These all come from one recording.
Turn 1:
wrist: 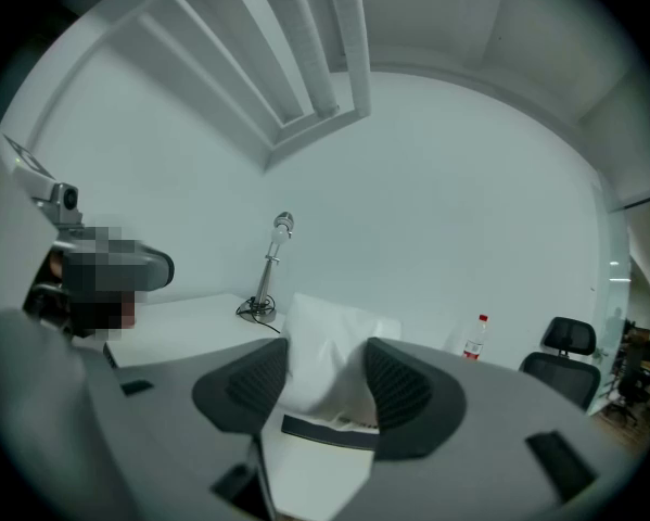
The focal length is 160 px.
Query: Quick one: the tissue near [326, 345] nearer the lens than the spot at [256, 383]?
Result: no
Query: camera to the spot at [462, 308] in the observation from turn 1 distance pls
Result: The distance between the lens and the spot at [462, 308] in the observation from turn 1 is 21.4 inches.
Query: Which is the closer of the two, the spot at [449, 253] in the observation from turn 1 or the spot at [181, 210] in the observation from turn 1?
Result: In the depth comparison of the spot at [449, 253] in the observation from turn 1 and the spot at [181, 210] in the observation from turn 1, the closer one is the spot at [181, 210] in the observation from turn 1.
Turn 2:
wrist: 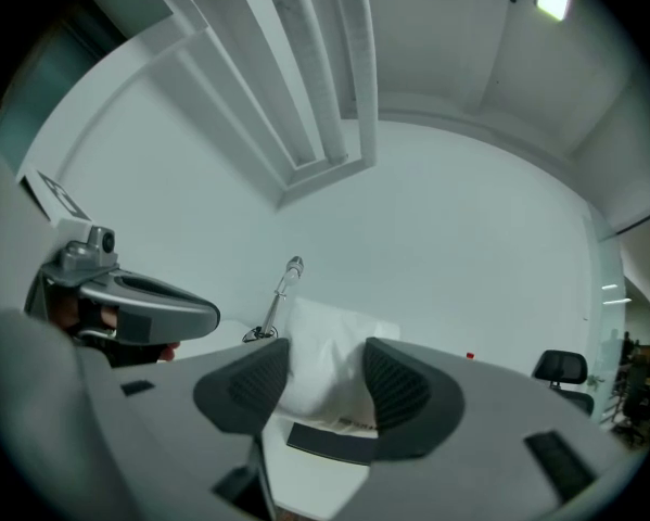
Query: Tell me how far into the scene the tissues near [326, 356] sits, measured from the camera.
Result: The tissues near [326, 356] appear at a camera distance of 4.2 inches.
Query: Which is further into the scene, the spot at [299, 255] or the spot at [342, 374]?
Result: When the spot at [299, 255] and the spot at [342, 374] are compared by camera distance, the farther is the spot at [299, 255].
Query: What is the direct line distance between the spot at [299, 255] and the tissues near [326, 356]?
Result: Between the spot at [299, 255] and the tissues near [326, 356], the distance is 30.0 inches.
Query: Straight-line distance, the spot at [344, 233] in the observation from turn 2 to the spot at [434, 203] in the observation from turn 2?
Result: The real-world distance between the spot at [344, 233] in the observation from turn 2 and the spot at [434, 203] in the observation from turn 2 is approximately 20.1 inches.
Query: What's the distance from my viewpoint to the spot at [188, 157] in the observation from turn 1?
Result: From the look of it, the spot at [188, 157] in the observation from turn 1 is 17.5 inches from the camera.
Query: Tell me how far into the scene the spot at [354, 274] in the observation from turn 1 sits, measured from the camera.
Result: The distance from the camera to the spot at [354, 274] in the observation from turn 1 comes out to 26.2 inches.
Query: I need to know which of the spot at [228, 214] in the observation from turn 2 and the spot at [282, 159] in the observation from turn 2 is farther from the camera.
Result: Seen from the camera, of the spot at [228, 214] in the observation from turn 2 and the spot at [282, 159] in the observation from turn 2 the further one is the spot at [282, 159] in the observation from turn 2.
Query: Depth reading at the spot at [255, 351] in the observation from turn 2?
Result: Looking through the camera, the spot at [255, 351] in the observation from turn 2 is about 3.3 inches away.
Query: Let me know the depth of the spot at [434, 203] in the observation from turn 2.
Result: The depth of the spot at [434, 203] in the observation from turn 2 is 29.4 inches.
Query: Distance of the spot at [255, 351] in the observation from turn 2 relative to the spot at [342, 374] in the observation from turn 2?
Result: The distance separating the spot at [342, 374] in the observation from turn 2 and the spot at [255, 351] in the observation from turn 2 is roughly 2.5 inches.
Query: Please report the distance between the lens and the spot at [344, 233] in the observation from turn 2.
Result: The scene depth at the spot at [344, 233] in the observation from turn 2 is 32.4 inches.
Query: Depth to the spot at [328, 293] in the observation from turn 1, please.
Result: The range from the camera to the spot at [328, 293] in the observation from turn 1 is 27.0 inches.
